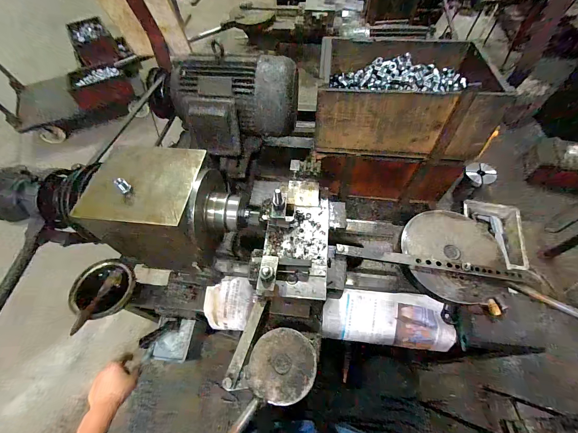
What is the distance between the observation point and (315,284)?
432 millimetres

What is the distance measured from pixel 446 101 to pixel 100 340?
1.500m

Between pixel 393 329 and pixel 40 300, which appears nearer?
pixel 393 329

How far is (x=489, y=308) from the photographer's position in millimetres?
577

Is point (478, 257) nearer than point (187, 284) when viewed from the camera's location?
Yes

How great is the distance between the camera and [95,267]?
60.9 cm

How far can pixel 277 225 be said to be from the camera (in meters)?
0.479

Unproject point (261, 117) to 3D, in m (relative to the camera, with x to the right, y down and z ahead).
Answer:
(-0.068, -0.245, 0.653)

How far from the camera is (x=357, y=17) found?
1137mm

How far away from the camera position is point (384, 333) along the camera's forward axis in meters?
0.565

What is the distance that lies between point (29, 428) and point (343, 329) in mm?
1230

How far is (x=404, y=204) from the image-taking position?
2.339 feet

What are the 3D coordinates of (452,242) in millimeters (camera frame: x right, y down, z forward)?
(319, 51, 519)

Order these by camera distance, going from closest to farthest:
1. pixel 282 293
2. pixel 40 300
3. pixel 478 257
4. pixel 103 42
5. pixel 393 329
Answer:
pixel 282 293, pixel 478 257, pixel 393 329, pixel 40 300, pixel 103 42

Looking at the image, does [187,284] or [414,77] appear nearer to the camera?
[414,77]

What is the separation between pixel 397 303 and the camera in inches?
22.26

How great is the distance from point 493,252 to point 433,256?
0.113 m

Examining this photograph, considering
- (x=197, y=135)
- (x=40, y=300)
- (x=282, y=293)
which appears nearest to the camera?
(x=282, y=293)

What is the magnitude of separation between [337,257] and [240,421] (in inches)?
11.72

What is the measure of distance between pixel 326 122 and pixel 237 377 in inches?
19.17

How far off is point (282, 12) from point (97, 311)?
1256 mm

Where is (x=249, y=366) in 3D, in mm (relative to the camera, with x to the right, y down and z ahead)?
(-59, 227, 399)

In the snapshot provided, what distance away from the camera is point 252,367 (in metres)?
0.398
